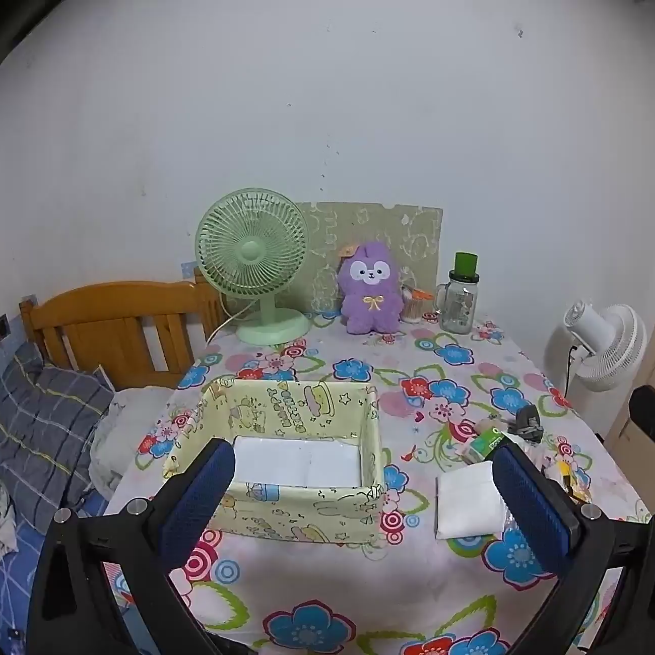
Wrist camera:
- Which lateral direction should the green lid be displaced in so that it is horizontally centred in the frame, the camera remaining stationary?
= left
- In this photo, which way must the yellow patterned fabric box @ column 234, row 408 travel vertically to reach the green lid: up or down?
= up
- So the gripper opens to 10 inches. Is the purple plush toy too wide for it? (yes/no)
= no
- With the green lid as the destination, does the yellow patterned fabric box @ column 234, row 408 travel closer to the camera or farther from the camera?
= farther
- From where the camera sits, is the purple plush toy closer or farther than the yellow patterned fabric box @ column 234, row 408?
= farther
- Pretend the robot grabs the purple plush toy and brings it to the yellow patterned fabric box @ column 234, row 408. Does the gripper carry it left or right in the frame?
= left
